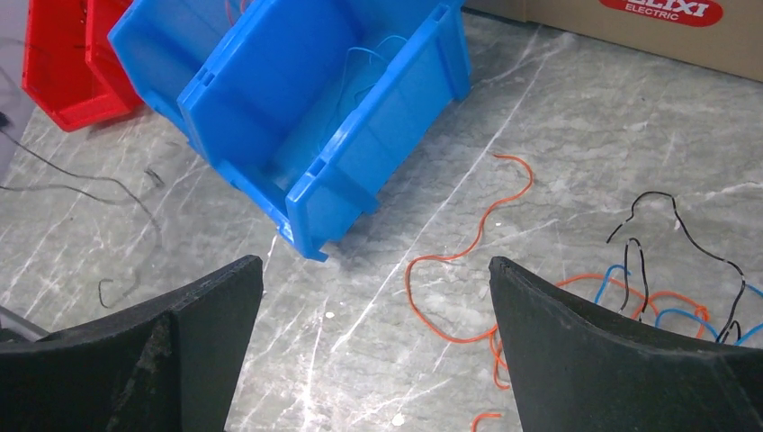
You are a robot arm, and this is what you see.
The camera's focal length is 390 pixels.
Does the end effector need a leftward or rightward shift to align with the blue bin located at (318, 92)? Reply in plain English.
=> For the blue bin located at (318, 92), it's left.
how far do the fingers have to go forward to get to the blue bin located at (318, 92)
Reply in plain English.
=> I'd say 0.282 metres.
